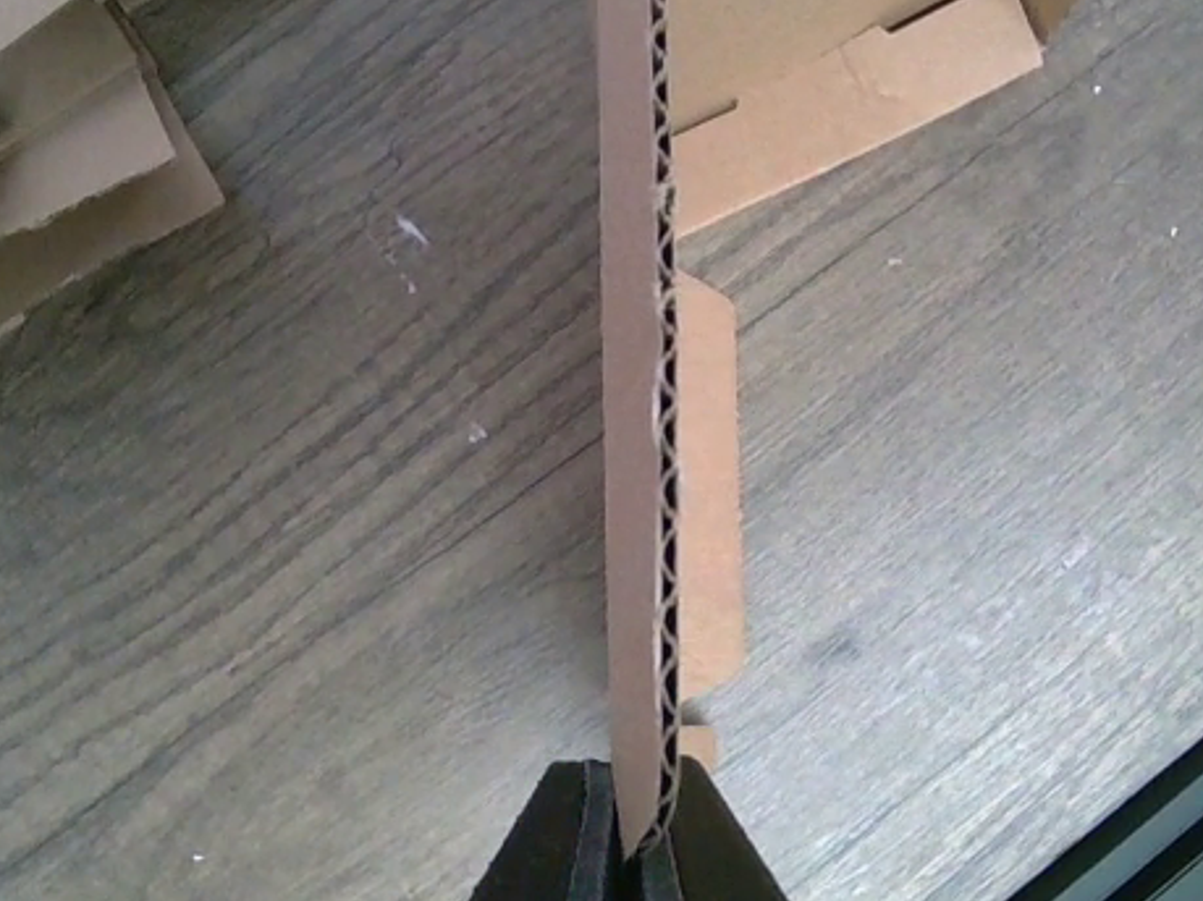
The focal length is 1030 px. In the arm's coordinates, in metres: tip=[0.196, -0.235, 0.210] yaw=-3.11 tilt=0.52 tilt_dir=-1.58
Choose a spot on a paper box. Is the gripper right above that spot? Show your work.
Paper box: at (638, 278)
Going straight down, the gripper lands at: (610, 626)
Gap right in the image ≈ 0.001 m
Gap up in the image ≈ 0.047 m
Image right, in the arm's axes = (cos(yaw), sin(yaw)) = (cos(-3.11), sin(-3.11)) = (-1.000, -0.032)
Image up, in the arm's axes = (-sin(yaw), cos(yaw)) = (0.032, -1.000)
Move = gap right × image right + gap up × image up = 0.001 × (-1.000, -0.032) + 0.047 × (0.032, -1.000) = (0.001, -0.047) m
New position = tip + move = (0.196, -0.235) + (0.001, -0.047) = (0.197, -0.282) m
Length of the move = √(0.001² + (-0.047)²) = 0.047 m
Lined up (within 0.02 m)? 0.047 ≥ 0.02, so no
